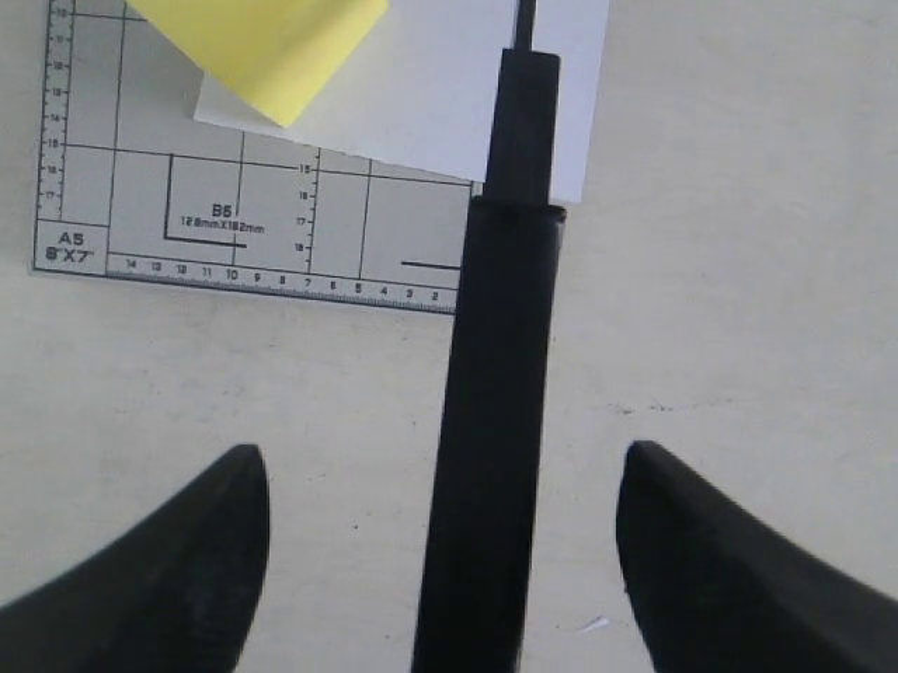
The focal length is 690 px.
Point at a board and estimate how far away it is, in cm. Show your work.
Position in the image: (155, 195)
Opposite edges: (43, 132), (421, 171)
Apparent size = sqrt((421 - 43)^2 + (171 - 132)^2) = 380 px
Physical size ≈ 14.9 cm
Depth = focal length * physical size / apparent size = 690 * 14.9 / 380 = 27.1 cm
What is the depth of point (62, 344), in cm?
31.7
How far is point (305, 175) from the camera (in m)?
0.266
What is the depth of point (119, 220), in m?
0.272
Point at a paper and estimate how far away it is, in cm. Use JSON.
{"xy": [410, 101], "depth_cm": 26.0}
